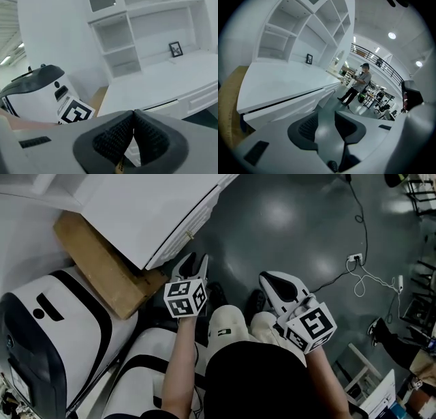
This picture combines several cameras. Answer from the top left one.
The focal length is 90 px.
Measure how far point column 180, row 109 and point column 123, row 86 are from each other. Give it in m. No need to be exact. 0.41 m or so.
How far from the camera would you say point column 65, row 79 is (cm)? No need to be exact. I'd say 90 cm.
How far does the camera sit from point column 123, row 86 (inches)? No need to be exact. It's 27 in away.
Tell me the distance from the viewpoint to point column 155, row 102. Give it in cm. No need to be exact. It's roughly 41 cm from the lens.
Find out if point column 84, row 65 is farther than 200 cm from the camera No
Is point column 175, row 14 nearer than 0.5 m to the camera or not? No
